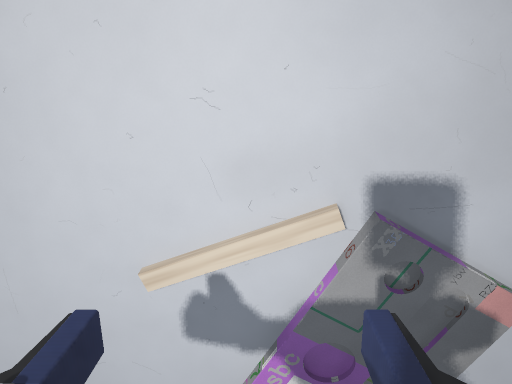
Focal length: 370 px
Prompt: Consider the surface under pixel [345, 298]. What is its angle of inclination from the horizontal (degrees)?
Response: 0

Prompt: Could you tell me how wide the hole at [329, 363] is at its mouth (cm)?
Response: 3.2

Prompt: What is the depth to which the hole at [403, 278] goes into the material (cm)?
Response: 0.5

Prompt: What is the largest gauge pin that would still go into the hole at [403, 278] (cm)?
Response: 2.1

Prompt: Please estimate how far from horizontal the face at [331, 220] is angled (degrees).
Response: 0

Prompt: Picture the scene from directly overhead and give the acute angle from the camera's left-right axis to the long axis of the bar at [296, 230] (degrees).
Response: 21

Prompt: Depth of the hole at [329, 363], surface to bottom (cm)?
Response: 0.4

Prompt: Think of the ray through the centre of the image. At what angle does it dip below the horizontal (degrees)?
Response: 69

